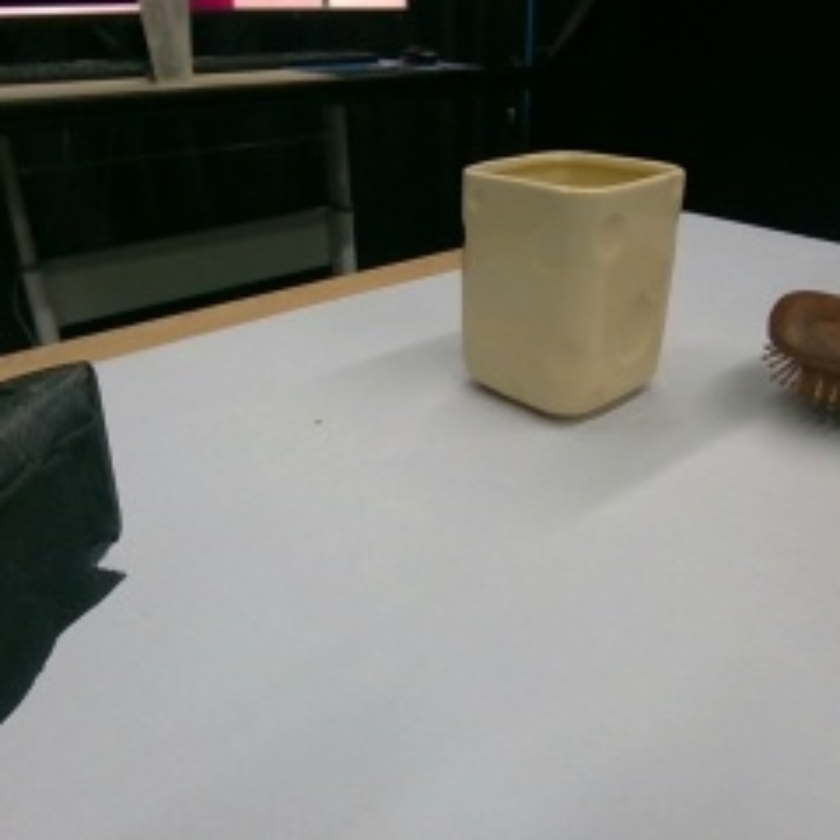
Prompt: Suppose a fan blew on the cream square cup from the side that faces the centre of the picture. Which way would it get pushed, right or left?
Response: right

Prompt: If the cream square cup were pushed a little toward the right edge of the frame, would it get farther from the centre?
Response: yes

